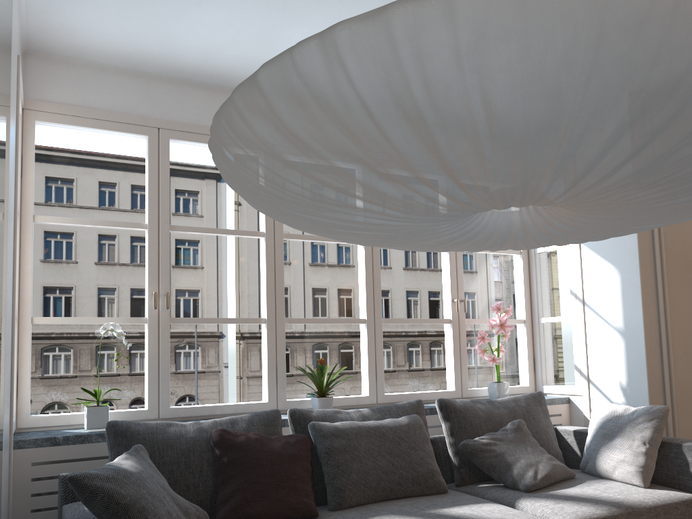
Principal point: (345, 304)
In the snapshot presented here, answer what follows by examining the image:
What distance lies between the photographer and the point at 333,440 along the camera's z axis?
2898 mm

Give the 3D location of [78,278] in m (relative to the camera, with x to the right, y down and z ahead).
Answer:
(-24.86, -2.38, 55.45)

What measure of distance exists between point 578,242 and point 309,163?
0.96 m

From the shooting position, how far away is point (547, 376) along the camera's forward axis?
29846 mm

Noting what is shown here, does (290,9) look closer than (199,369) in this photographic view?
Yes

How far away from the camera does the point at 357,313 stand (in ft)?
176

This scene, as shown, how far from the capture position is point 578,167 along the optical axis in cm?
105

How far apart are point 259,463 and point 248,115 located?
192 cm

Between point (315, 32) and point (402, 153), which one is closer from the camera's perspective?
point (402, 153)

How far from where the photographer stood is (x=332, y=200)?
1.28m

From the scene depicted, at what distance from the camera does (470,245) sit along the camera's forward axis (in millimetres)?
1716

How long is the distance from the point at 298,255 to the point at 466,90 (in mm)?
54078

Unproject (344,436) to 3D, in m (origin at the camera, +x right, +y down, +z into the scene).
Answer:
(0.00, 0.65, 2.93)

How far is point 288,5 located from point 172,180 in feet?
188

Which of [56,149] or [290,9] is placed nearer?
[290,9]

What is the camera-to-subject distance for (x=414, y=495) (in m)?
2.94

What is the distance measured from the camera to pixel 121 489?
2192 millimetres

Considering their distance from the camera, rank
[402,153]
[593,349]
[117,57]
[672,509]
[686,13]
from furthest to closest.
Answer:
[593,349]
[117,57]
[672,509]
[402,153]
[686,13]

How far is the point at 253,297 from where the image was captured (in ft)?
179

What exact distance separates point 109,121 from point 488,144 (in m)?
2.88

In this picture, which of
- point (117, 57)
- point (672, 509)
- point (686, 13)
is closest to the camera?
point (686, 13)

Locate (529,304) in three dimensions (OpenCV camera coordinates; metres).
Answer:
(1.40, 0.00, 4.57)

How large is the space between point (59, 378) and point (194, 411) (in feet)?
187
